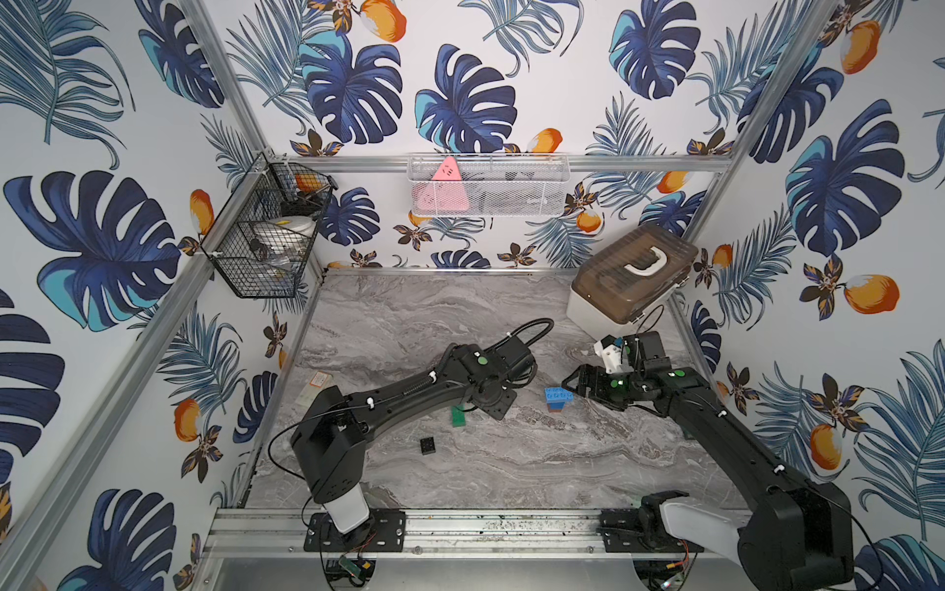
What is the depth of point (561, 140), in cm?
92.3
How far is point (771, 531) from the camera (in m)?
0.405
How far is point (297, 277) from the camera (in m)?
0.756
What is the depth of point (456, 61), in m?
0.788
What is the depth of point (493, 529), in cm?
77.2
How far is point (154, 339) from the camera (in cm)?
59.1
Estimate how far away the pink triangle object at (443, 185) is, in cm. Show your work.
Actual size ≈ 12.2 cm
Edges: (443, 159), (443, 211)
Apparent size = 211 - 159 = 52 px
Focal length ≈ 370 px
Depth = focal length · actual size / apparent size = 370 · 12.2 / 52 = 86.8 cm
